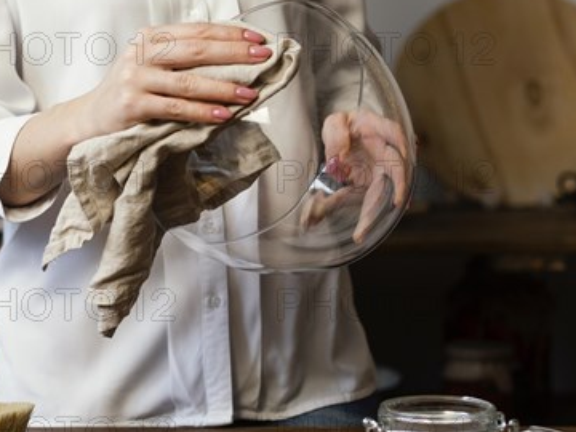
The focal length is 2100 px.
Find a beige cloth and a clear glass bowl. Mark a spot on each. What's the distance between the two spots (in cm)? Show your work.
Beige cloth: at (160, 183), depth ≈ 173.6 cm
Clear glass bowl: at (306, 173), depth ≈ 176.0 cm
Gap across the image ≈ 12.3 cm
Depth gap = 176.0 - 173.6 = 2.4 cm
Distance = sqrt(gap across the image^2 + depth gap^2) = sqrt(12.3^2 + 2.4^2) = 12.5 cm
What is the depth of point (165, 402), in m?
2.031
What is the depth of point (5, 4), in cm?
202.1
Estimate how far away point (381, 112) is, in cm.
176.8
